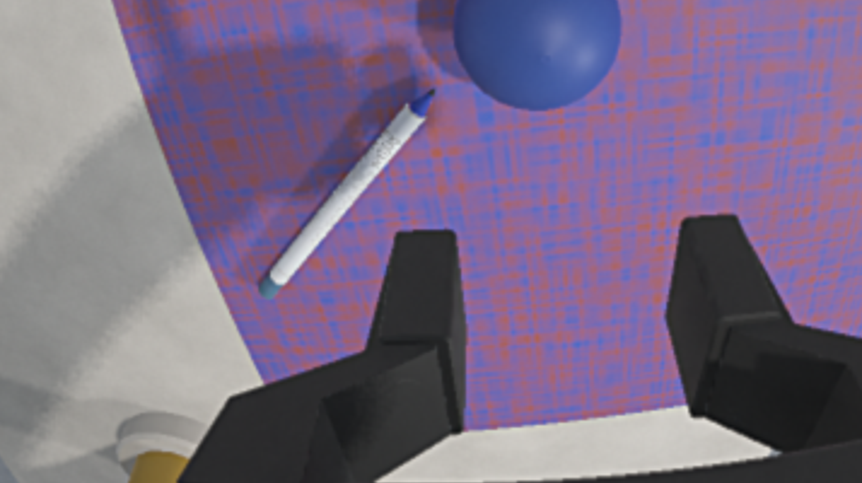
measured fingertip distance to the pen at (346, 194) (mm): 182
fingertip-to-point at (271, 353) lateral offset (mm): 129 to the left
